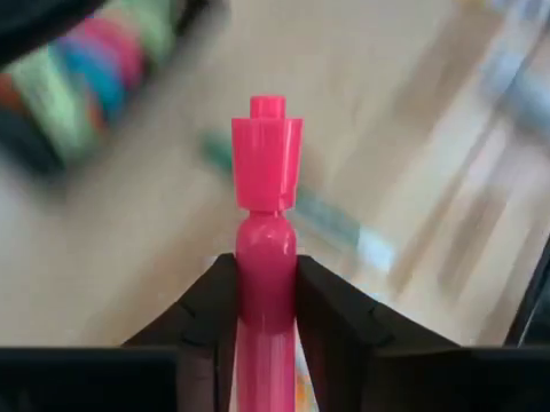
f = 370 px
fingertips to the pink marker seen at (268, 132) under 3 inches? Yes
